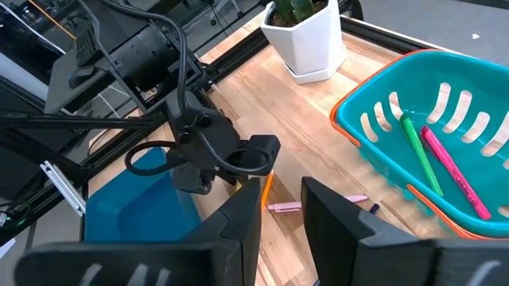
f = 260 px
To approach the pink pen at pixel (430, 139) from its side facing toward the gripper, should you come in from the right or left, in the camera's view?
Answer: left
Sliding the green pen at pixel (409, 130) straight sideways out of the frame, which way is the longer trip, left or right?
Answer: left
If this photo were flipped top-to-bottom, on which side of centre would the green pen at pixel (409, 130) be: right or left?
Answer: right
